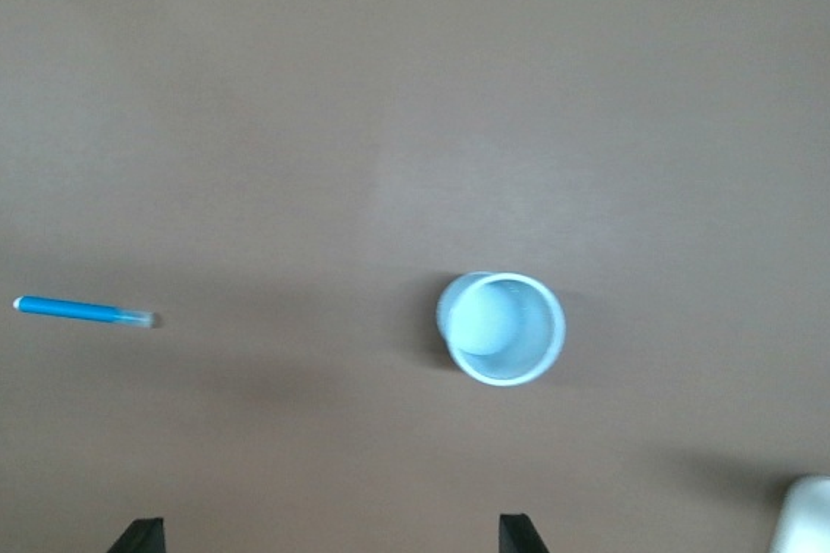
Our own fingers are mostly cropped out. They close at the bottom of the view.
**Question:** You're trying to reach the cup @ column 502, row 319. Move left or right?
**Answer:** right

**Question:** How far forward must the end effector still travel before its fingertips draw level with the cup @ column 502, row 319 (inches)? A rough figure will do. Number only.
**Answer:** 15

